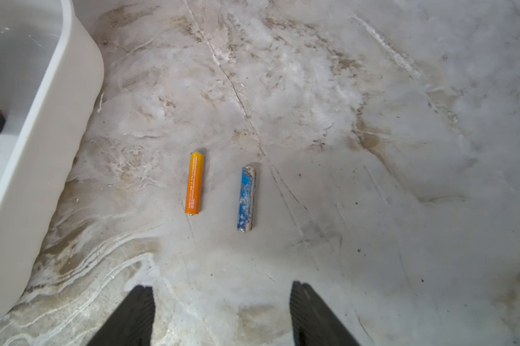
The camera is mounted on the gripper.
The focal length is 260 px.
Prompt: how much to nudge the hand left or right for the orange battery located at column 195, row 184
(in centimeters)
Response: left 2.2 centimeters

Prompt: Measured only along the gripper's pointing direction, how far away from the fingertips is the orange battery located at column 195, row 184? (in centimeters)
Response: 9.9 centimeters

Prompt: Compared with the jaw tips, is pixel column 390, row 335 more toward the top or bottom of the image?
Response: bottom

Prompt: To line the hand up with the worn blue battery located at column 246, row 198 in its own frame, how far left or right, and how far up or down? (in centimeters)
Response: right 1.5 centimeters and down 2.5 centimeters

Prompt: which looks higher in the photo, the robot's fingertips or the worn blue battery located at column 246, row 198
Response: the worn blue battery located at column 246, row 198

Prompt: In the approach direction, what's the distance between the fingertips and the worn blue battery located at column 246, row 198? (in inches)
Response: 3.5 inches

